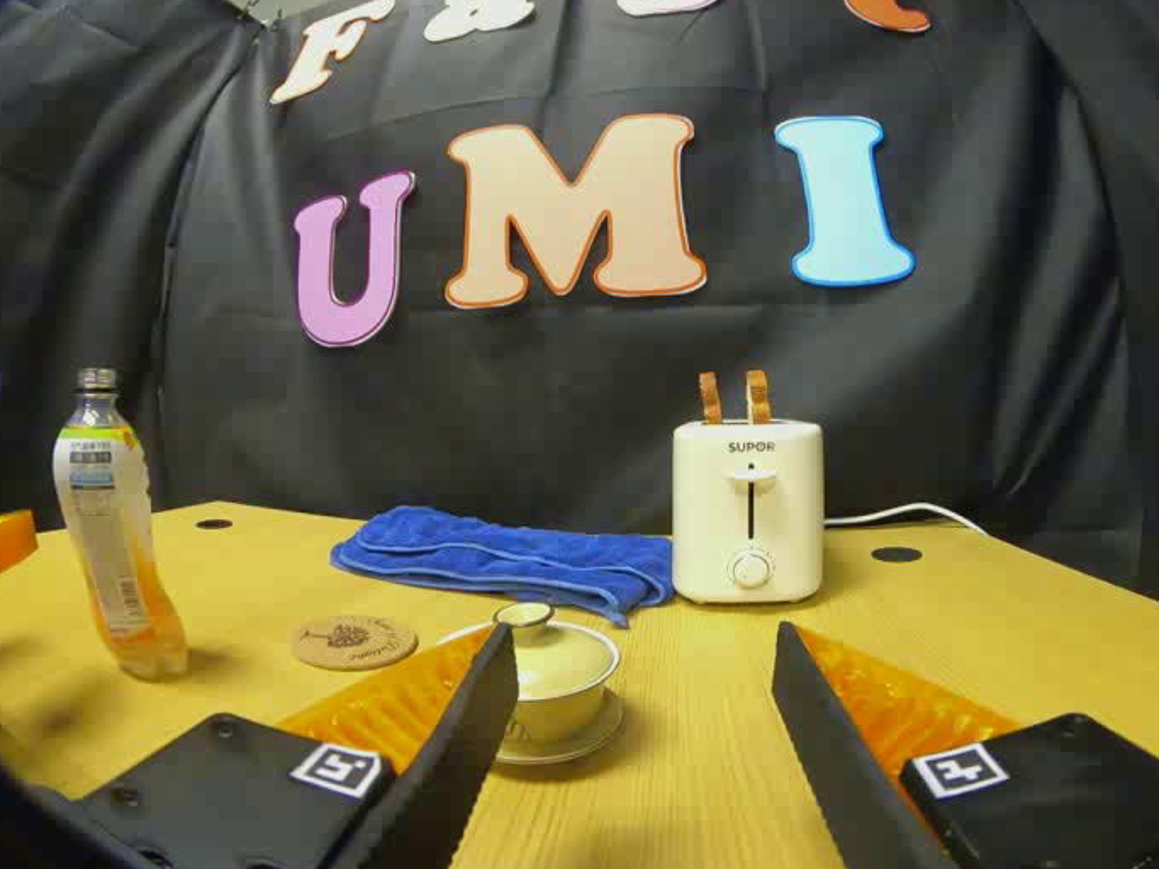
**Question:** The teacup is not as close as the white toaster to which side edge of the photo, left or right?
**Answer:** right

**Question:** To get the white toaster sharp after focusing on the teacup, would the focus have to move closer in?
**Answer:** no

**Question:** Would a stick that only spans the distance from the camera to the teacup be long enough to touch the white toaster from the camera?
**Answer:** no

**Question:** With zero at the image's left edge, would a horizontal ruler reading at the white toaster exceed one at the teacup?
**Answer:** yes

